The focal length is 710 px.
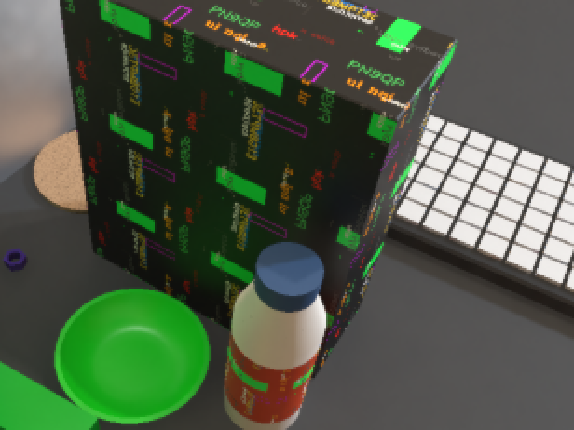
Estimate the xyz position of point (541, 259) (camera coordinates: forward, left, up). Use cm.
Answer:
(48.8, -16.3, -3.0)

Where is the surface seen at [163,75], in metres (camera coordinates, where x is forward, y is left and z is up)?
(0.323, 0.057, 0.064)

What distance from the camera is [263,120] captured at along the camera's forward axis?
310 mm

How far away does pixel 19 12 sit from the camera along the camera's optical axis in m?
0.436

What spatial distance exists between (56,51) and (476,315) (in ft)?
1.088

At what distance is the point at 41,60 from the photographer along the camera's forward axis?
1.559ft

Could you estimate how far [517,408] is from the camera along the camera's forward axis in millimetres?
431

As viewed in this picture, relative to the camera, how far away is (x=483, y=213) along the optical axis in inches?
20.08

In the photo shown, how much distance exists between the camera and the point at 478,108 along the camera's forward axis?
61.4cm

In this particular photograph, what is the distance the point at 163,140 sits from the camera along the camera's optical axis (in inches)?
13.88

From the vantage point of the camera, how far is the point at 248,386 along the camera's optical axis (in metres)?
0.361

